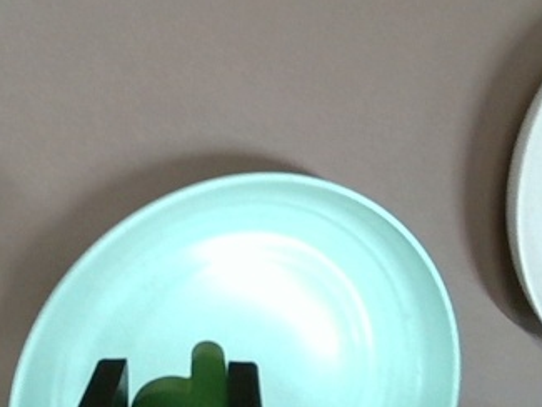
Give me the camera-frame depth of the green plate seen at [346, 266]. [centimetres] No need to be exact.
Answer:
Roughly 30 centimetres from the viewpoint.
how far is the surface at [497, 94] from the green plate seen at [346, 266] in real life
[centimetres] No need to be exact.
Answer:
That's roughly 12 centimetres.
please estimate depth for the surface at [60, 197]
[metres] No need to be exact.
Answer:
0.25 metres.
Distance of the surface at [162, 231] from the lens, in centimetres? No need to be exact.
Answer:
It's roughly 26 centimetres from the lens.
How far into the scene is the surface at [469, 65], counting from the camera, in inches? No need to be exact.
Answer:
Somewhere near 12 inches.
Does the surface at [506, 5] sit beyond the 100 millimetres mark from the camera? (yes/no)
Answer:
Yes
